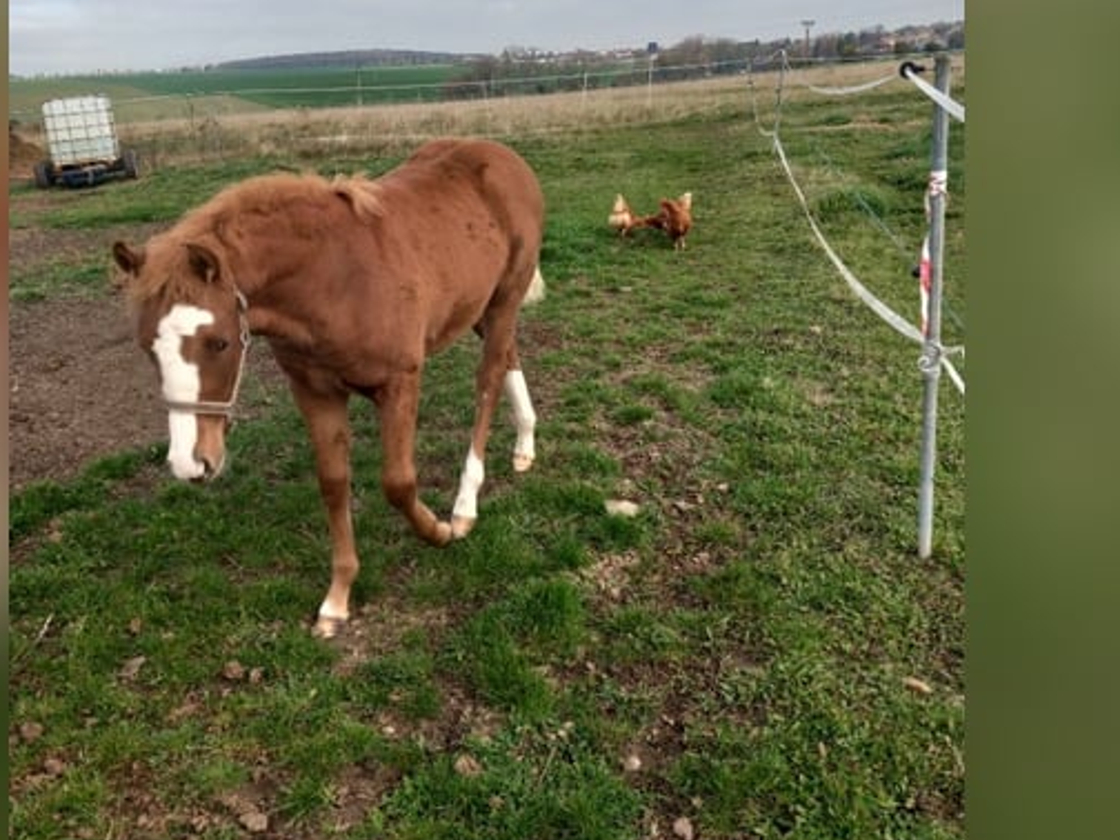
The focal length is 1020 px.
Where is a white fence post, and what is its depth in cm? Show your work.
Location: (936, 307)
Opposite edges: (923, 556), (941, 54)
Span in pixels = √((941 - 923)² + (556 - 54)²) = 502 px
Actual span ≈ 125.0 cm
Depth = focal length × actual span / span in pixels = 1020 × 125.0 / 502 = 254.0 cm
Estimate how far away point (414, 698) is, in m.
2.30
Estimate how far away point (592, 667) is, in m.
2.38
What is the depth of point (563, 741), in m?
2.17
